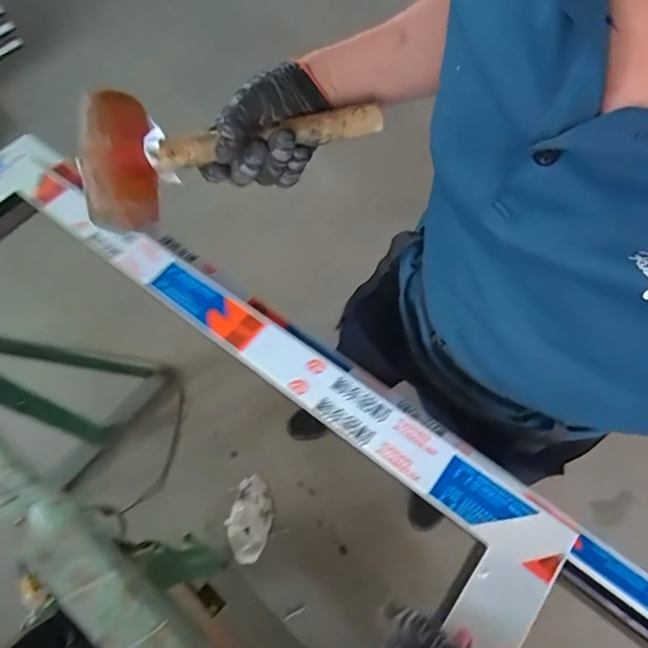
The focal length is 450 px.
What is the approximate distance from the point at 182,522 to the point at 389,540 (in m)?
0.580

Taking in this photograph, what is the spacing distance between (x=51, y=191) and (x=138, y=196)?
357 mm

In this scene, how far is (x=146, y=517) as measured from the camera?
49.06 inches

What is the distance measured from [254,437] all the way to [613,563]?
1.087 m

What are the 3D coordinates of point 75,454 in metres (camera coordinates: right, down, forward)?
(-0.714, 0.375, 1.304)

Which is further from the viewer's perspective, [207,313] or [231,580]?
[231,580]

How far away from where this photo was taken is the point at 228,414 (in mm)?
1453

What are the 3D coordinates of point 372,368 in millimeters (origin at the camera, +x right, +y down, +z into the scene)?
(84, 77, 785)

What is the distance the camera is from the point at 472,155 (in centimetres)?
28.3

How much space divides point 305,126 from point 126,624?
54.6cm

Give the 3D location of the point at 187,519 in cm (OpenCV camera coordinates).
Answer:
(-37.7, 53.9, 124.9)

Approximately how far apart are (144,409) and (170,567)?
0.706 m

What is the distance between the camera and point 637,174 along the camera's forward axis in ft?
0.619

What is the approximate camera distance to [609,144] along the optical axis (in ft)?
0.626

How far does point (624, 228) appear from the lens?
20.2 cm

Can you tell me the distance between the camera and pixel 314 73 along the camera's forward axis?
0.430m

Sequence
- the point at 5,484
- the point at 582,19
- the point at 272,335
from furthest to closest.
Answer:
the point at 5,484 → the point at 272,335 → the point at 582,19

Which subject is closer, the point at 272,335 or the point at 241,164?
the point at 241,164

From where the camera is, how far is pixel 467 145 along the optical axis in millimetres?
285

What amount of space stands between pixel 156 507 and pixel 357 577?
58.7 cm

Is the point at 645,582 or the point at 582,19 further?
the point at 645,582

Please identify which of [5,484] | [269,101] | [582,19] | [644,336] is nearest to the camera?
[582,19]

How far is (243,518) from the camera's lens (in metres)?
1.281
